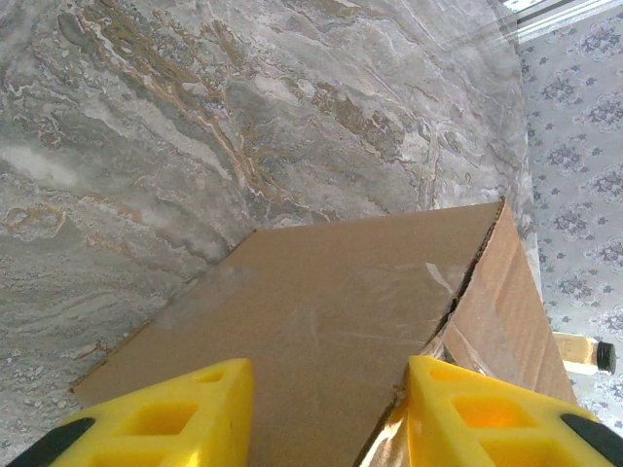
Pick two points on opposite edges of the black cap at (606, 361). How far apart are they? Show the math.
Physical span ≈ 3.9 cm
Endpoints: (606, 342), (606, 373)
Apparent span = 373 − 342 = 31 px
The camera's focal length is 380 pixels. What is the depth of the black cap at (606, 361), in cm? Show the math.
Depth = focal length × physical span / apparent span = 380 × 3.9 / 31 = 47.8 cm
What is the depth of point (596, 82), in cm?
61.8
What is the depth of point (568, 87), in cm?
64.7
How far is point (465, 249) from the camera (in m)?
0.12
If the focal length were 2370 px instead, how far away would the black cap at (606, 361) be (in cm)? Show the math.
Depth = focal length × physical span / apparent span = 2370 × 3.9 / 31 = 298.2 cm
